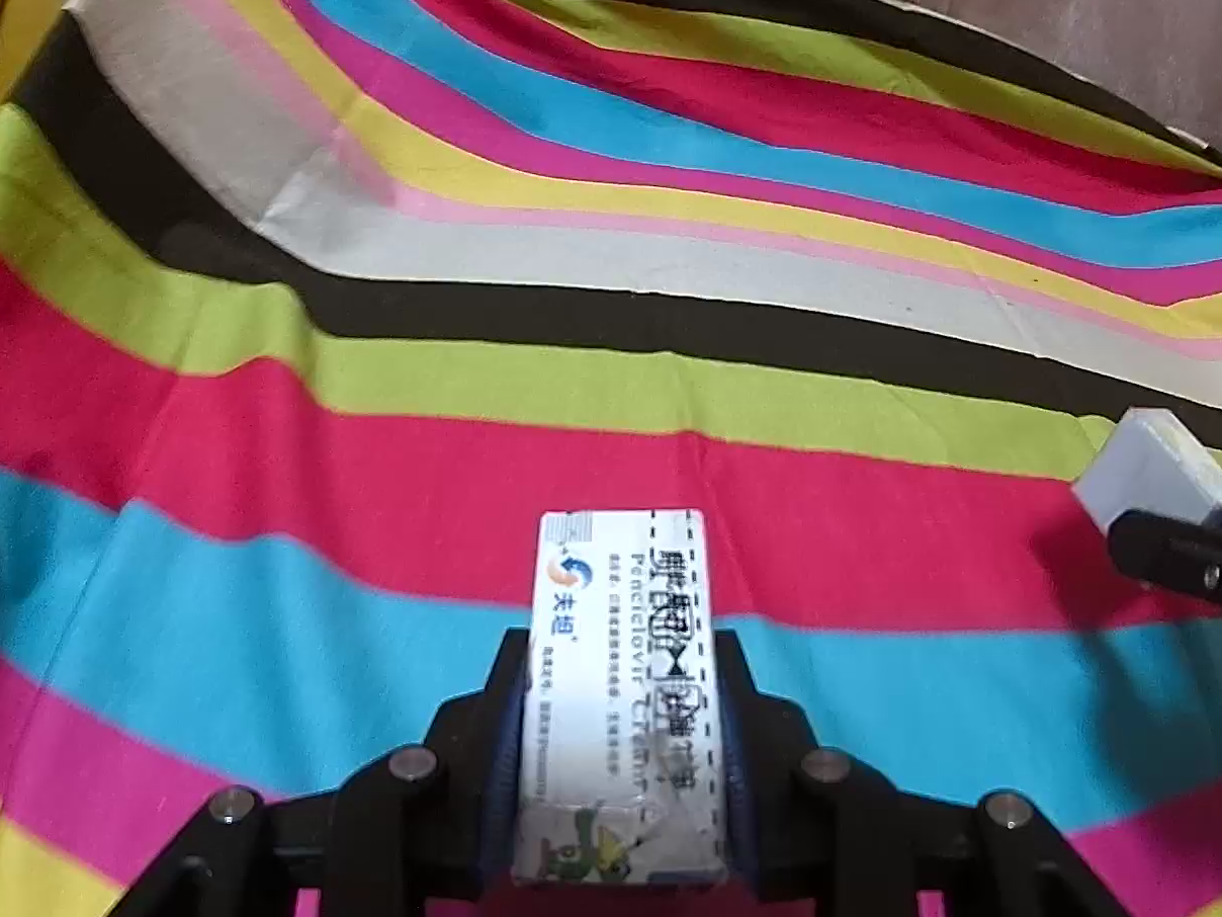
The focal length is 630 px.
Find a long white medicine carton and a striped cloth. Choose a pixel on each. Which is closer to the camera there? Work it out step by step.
Long white medicine carton: at (621, 663), depth ~ 10.2 cm
Striped cloth: at (511, 339), depth ~ 22.0 cm
Depths: 10.2 < 22.0
Closer to the camera: long white medicine carton
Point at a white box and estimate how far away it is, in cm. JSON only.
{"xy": [1155, 466], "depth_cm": 11.8}
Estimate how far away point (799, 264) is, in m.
0.28
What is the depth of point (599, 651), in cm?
10.4
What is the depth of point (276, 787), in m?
0.11
